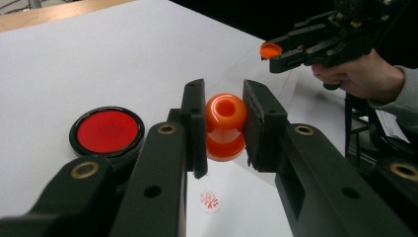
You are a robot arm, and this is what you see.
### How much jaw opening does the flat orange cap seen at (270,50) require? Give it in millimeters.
~25 millimeters

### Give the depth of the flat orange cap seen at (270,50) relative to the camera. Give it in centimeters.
~27.3 centimeters

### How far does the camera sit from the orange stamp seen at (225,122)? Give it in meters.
~0.095 meters

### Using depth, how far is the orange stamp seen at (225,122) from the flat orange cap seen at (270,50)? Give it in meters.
~0.211 meters

